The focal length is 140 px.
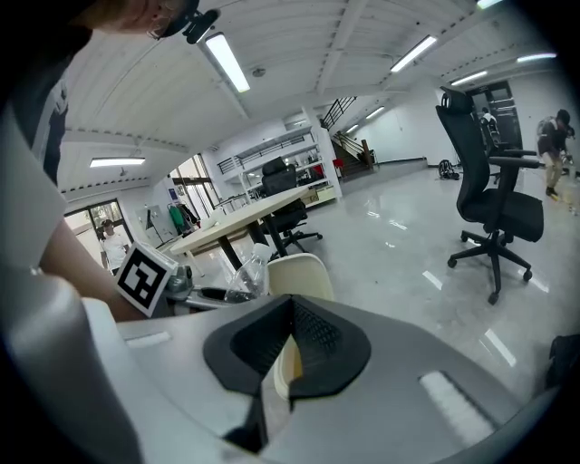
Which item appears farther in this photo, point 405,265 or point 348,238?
point 348,238

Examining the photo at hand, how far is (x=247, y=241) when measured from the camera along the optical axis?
2896 mm

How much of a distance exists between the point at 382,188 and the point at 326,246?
2.53m

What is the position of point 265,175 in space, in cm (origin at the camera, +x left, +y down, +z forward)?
(39.1, -72.3, 174.6)

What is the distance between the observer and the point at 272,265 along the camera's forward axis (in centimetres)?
37.6

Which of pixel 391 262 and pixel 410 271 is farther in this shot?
pixel 391 262

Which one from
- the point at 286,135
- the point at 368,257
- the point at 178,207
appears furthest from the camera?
the point at 178,207

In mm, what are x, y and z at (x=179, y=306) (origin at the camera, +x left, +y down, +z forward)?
(143, 98, 128)

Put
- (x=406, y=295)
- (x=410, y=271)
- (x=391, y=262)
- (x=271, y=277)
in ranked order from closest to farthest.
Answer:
(x=271, y=277), (x=406, y=295), (x=410, y=271), (x=391, y=262)

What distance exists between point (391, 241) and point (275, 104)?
3856 millimetres

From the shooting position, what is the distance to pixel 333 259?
1.30 m

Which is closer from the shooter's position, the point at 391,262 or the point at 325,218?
the point at 391,262

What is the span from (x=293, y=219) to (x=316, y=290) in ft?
3.69

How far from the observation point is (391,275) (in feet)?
2.78

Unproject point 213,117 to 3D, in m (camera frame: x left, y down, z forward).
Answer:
(1.825, -2.526, 2.302)

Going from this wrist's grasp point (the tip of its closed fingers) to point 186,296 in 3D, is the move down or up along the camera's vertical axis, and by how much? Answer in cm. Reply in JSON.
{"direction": "down", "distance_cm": 3.4}

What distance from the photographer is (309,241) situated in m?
1.84

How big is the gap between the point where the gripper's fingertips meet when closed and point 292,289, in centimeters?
31.8

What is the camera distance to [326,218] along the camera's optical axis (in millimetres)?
2385

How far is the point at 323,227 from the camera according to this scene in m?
2.08

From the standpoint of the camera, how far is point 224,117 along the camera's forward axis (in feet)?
8.16

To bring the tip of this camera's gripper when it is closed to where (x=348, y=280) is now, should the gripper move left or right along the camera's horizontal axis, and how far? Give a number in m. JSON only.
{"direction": "right", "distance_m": 0.430}

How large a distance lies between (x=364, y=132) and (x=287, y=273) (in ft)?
24.17

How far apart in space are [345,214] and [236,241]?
257.6 cm

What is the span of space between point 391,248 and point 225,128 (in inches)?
167.86

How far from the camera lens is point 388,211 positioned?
5.820 feet

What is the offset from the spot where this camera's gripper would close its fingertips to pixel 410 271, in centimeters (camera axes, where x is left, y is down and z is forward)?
(-85.2, 25.5, 68.0)
